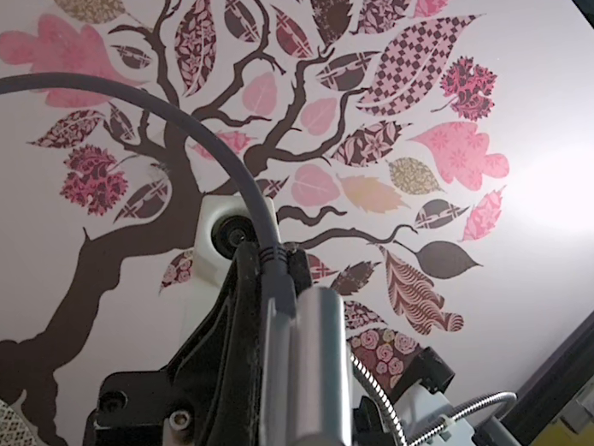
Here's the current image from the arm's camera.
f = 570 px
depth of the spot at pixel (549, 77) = 0.82 m
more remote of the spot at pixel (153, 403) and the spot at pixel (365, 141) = the spot at pixel (365, 141)
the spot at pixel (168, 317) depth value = 0.78 m
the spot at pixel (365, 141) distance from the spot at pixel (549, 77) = 0.29 m
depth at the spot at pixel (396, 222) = 0.81 m
